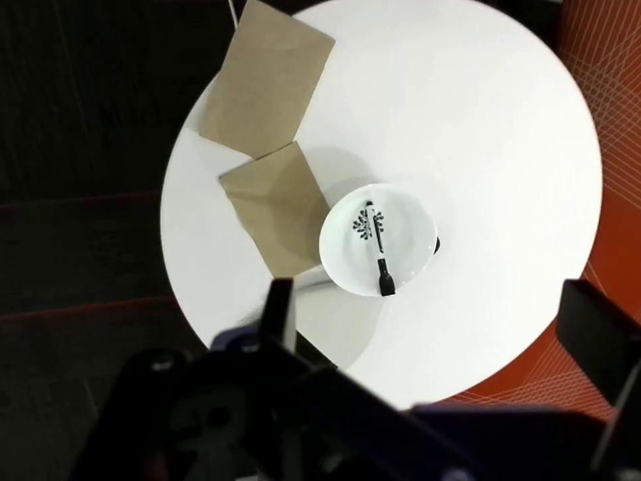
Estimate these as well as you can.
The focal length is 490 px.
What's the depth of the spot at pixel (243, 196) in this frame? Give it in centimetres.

60.4 centimetres

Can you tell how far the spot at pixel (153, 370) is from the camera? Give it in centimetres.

10.4 centimetres

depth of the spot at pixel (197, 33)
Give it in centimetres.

115.4 centimetres

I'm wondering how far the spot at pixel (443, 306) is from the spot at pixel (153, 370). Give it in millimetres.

661 millimetres

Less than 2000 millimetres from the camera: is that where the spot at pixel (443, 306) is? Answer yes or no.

yes

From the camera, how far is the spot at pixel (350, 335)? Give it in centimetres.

69.3 centimetres

